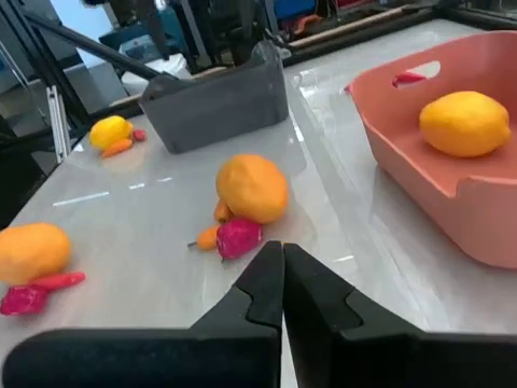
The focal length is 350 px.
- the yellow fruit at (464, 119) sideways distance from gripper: 16.0 cm right
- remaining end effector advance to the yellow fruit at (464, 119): 18.8 cm
